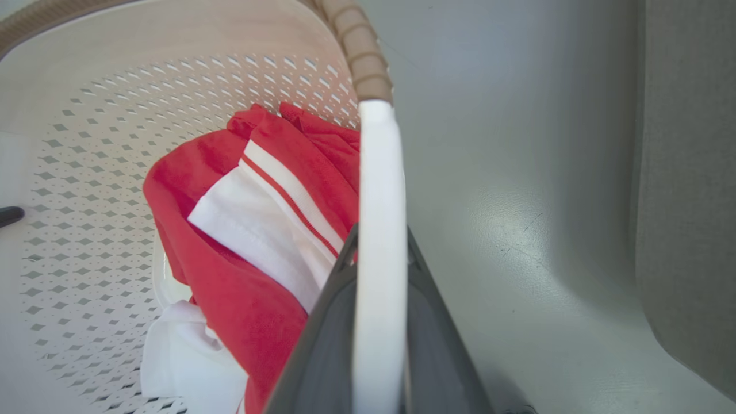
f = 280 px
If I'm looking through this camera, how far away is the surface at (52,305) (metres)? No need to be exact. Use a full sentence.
Relative to the camera, the surface at (52,305) sits at a depth of 0.19m.

